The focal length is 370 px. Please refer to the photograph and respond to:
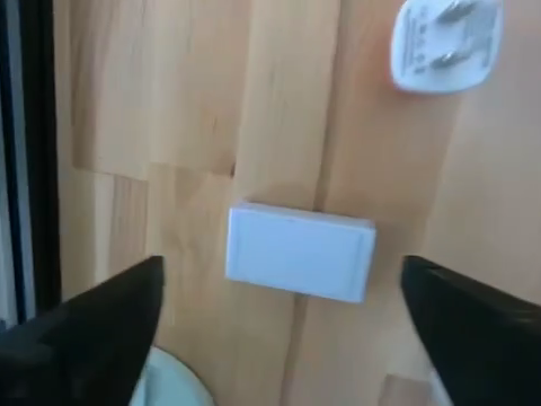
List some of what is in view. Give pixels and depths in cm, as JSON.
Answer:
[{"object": "white digital timer", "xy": [302, 254], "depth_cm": 16.4}]

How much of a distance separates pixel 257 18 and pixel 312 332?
0.148 meters

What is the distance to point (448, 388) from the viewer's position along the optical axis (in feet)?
0.291

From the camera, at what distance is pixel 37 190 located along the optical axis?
0.603 feet

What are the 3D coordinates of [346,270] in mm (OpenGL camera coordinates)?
(33, -29, -161)

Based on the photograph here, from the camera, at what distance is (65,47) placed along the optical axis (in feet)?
0.559

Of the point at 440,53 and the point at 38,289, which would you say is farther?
the point at 38,289

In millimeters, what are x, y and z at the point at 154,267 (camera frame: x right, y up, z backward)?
(-31, -17, -96)

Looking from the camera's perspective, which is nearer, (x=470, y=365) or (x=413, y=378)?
(x=470, y=365)

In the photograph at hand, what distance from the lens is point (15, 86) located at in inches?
6.55

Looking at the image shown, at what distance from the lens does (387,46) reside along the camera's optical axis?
0.145m

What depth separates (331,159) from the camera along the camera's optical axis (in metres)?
0.161

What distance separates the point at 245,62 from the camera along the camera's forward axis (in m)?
0.157

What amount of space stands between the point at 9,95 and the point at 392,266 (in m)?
0.200

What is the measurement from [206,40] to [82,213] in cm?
11.2

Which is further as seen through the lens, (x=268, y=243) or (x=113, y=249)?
(x=113, y=249)

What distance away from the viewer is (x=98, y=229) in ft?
0.635

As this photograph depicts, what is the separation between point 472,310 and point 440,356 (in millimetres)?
19
